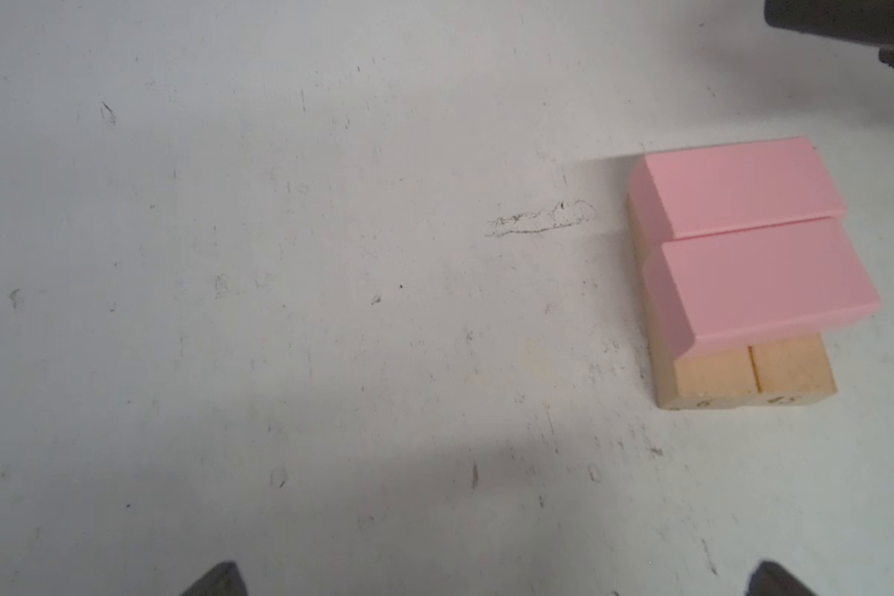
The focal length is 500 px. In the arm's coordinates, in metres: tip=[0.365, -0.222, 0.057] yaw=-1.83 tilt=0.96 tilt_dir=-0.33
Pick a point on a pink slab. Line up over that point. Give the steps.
Pink slab: at (743, 288)
Going straight down, the gripper lands at: (465, 588)
Error right in the picture: about 0.076 m
Error up in the picture: about 0.069 m
Picture right, in the arm's axes = (cos(yaw), sin(yaw)) = (cos(-1.83), sin(-1.83)) = (-0.256, -0.967)
Picture up, in the arm's axes = (-sin(yaw), cos(yaw)) = (0.967, -0.256)
Move = error right * picture right + error up * picture up = 0.076 * (-0.256, -0.967) + 0.069 * (0.967, -0.256) = (0.047, -0.091) m
New position = tip + move = (0.365, -0.222) + (0.047, -0.091) = (0.412, -0.313) m
Length of the move = sqrt(0.047^2 + (-0.091)^2) = 0.102 m
Already lined up (within 0.02 m)? 0.102 >= 0.02, so no
